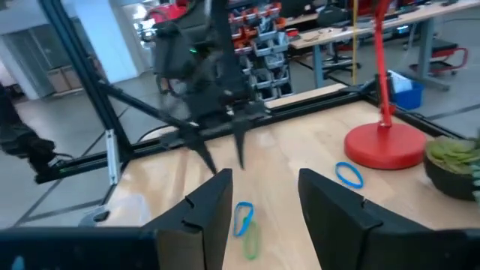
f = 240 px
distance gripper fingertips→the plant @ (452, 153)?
It's 37 centimetres.
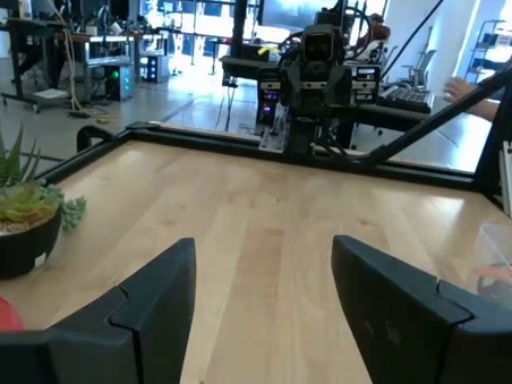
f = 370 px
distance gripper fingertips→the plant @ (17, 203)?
It's 29 centimetres.
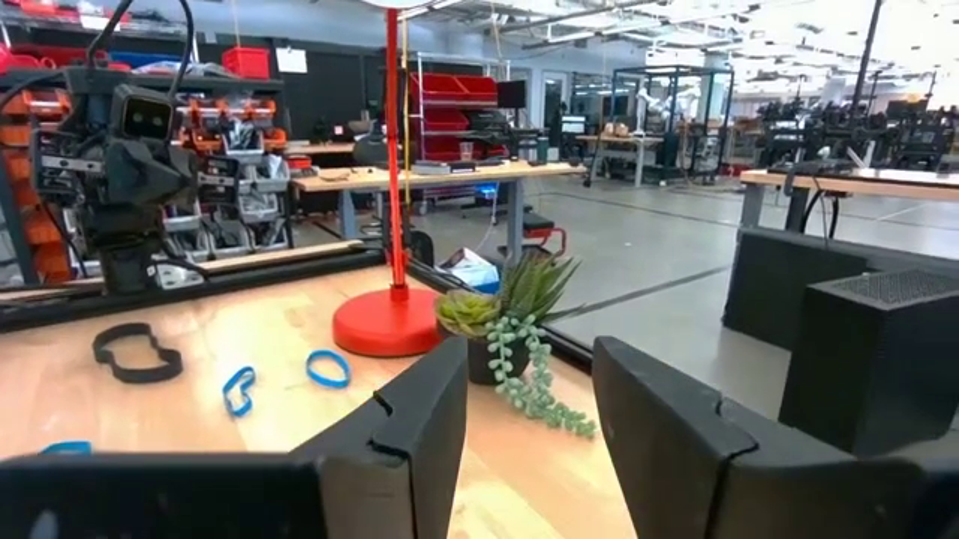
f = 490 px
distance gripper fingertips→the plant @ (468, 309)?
It's 34 centimetres.
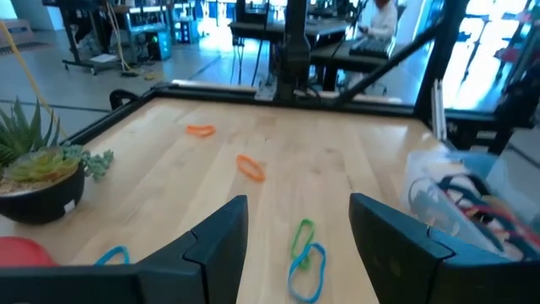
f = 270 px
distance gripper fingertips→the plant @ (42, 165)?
It's 34 centimetres.
